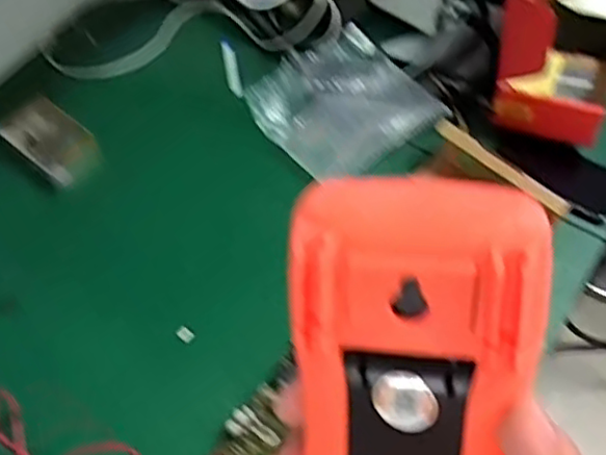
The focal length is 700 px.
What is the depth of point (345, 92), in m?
0.889
